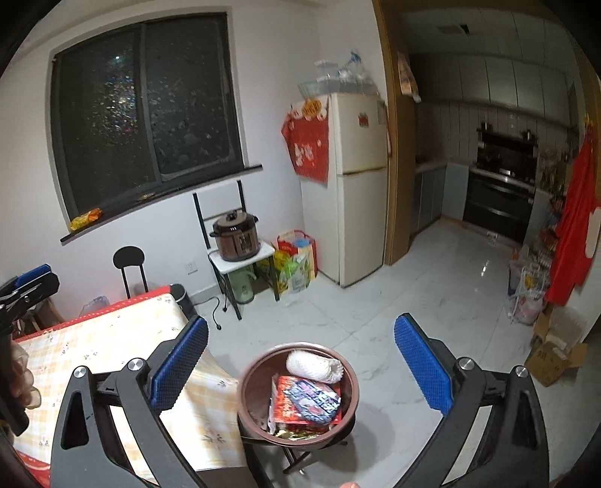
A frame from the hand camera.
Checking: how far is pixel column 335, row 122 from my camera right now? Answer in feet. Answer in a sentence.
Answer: From where the picture was taken, pixel column 335, row 122 is about 4 feet away.
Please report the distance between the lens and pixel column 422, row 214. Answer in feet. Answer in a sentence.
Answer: The distance between the lens and pixel column 422, row 214 is 7 feet.
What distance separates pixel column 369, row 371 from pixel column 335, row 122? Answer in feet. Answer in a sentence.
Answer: Going straight from pixel column 369, row 371 to pixel column 335, row 122 covers 5 feet.
